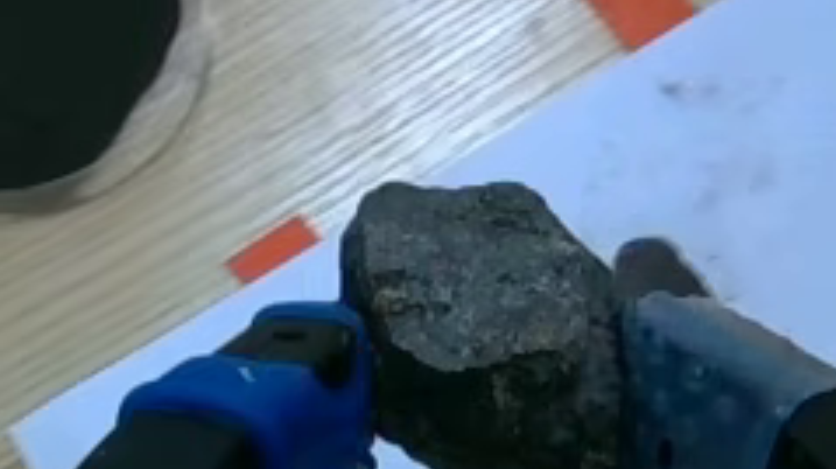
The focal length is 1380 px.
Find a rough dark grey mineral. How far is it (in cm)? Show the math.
Position in the image: (484, 302)
Edges: (375, 365), (616, 358)
Apparent span = √((616 - 375)² + (365 - 358)²) = 241 px
Physical span ≈ 2.5 cm
Distance = focal length · physical span / apparent span = 1380 · 2.5 / 241 = 14.3 cm
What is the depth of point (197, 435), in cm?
11.5
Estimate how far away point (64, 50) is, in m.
0.321
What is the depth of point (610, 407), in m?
0.142
